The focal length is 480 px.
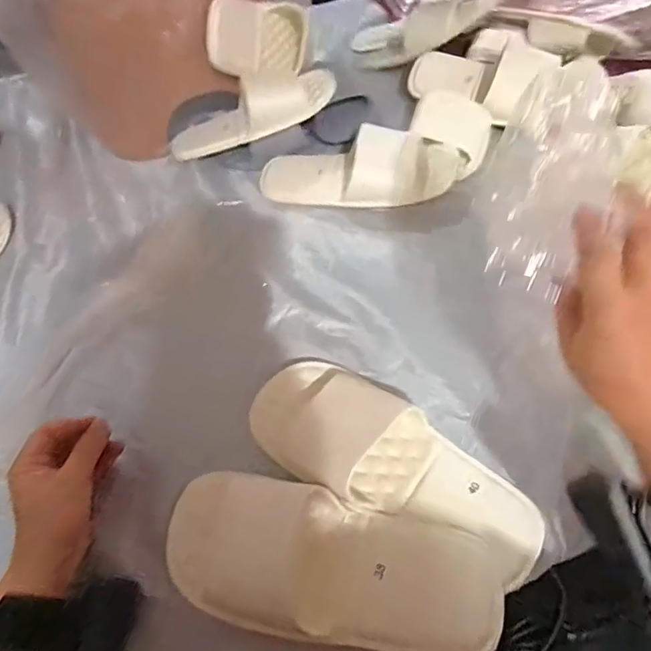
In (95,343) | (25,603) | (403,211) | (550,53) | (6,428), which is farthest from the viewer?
(550,53)

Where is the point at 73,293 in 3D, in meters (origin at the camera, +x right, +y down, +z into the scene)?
(-0.282, -0.036, 0.538)

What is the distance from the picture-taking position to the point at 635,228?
29.1 cm

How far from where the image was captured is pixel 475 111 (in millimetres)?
641

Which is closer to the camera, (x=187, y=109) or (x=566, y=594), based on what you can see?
(x=566, y=594)

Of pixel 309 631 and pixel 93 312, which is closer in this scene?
pixel 309 631

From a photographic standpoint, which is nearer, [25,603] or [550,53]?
[25,603]

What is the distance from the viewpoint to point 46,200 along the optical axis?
24.70 inches

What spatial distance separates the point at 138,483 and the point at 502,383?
0.343m

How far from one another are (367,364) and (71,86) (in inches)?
21.05

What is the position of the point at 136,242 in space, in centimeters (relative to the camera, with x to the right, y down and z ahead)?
(-22.4, -9.9, 57.0)

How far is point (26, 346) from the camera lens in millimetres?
514

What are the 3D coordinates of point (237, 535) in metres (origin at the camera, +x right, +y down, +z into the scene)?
(-0.069, 0.164, 0.375)

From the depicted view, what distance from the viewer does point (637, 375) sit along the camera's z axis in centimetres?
27.9

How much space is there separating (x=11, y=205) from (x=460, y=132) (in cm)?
58.5

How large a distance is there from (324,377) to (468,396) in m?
0.136

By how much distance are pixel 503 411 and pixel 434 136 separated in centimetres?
37.3

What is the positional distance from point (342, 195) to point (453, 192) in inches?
5.20

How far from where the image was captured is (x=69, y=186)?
64.2 centimetres

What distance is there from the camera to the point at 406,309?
524mm

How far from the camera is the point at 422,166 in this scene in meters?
0.579

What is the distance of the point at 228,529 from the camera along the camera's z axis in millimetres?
376

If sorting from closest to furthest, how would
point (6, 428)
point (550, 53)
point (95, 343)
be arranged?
point (6, 428), point (95, 343), point (550, 53)
